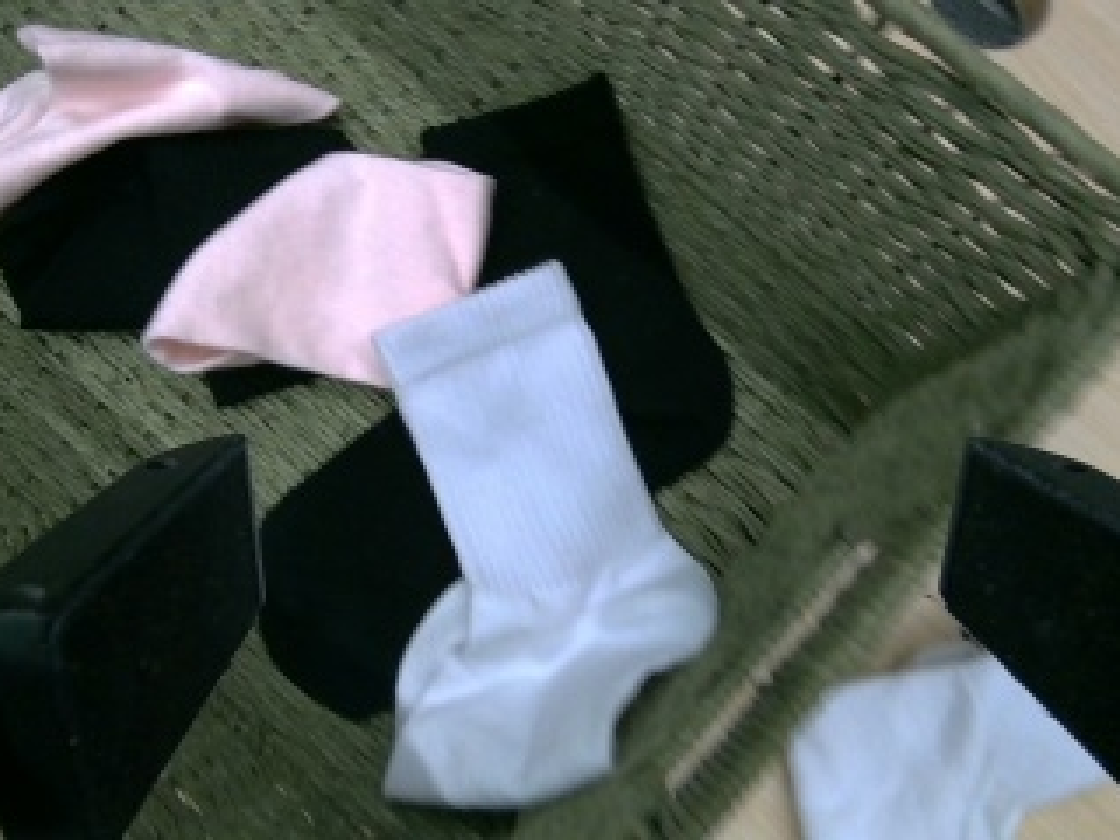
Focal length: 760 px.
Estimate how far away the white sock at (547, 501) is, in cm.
23.3
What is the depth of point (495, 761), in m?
0.23
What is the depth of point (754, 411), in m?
0.27
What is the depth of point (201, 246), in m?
0.26
